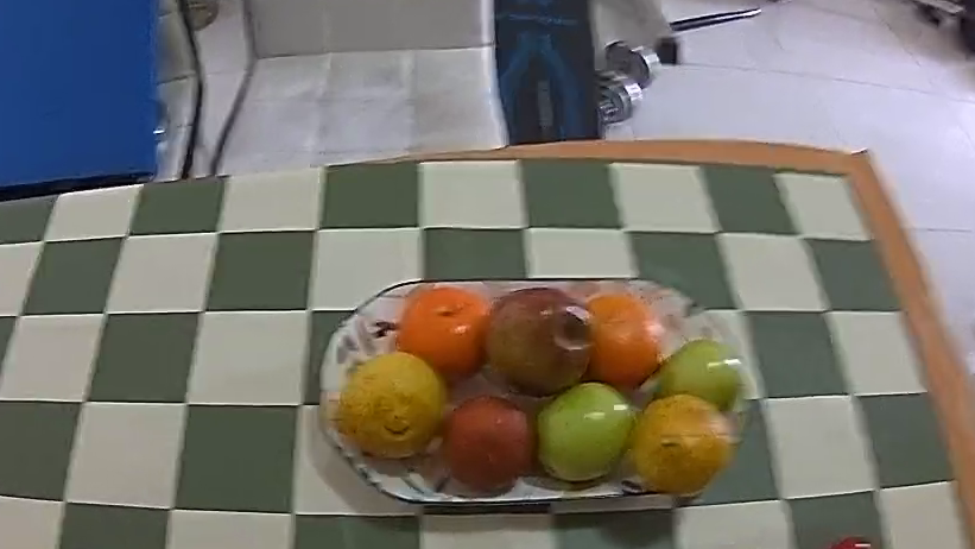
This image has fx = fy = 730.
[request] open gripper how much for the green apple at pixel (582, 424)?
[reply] 6.1 cm.
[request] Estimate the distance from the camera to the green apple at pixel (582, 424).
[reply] 40.4 cm.
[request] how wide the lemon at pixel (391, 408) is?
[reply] 5.9 cm.
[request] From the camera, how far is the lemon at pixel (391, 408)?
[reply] 40.4 cm.
